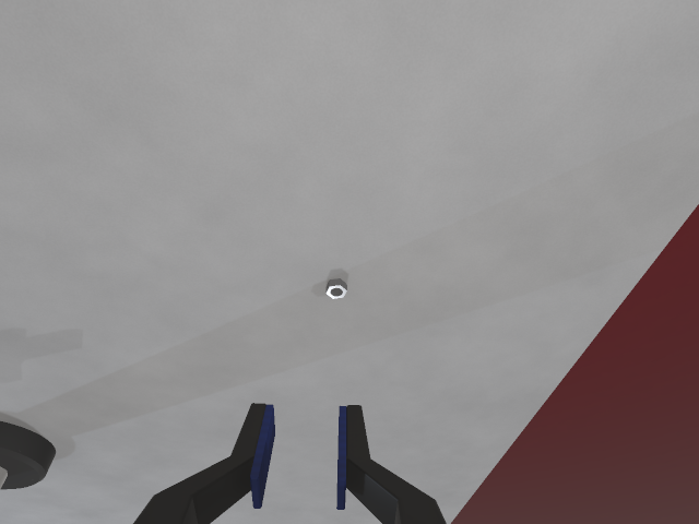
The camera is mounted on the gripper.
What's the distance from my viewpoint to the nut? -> Close to 213 millimetres.
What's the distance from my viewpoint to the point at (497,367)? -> Close to 279 millimetres.
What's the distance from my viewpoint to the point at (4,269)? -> Close to 207 millimetres.
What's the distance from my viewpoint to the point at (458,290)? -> Close to 226 millimetres.
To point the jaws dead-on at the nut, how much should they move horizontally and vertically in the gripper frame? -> Move the gripper 9 millimetres right and 3 millimetres up.
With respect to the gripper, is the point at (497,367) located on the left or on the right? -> For the point at (497,367), it's right.
